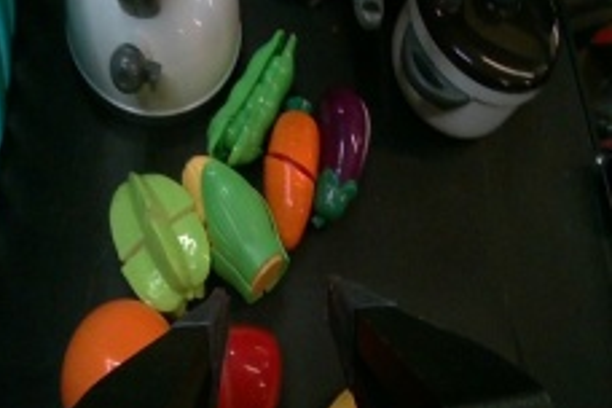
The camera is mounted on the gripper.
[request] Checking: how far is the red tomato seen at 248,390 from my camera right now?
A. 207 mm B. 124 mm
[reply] A
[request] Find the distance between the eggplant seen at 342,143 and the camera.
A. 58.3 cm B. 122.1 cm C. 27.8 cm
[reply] C
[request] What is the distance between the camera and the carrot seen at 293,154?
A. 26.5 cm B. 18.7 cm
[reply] A
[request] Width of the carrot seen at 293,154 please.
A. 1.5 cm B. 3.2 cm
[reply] B
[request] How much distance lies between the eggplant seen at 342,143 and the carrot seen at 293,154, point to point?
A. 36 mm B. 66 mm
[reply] A
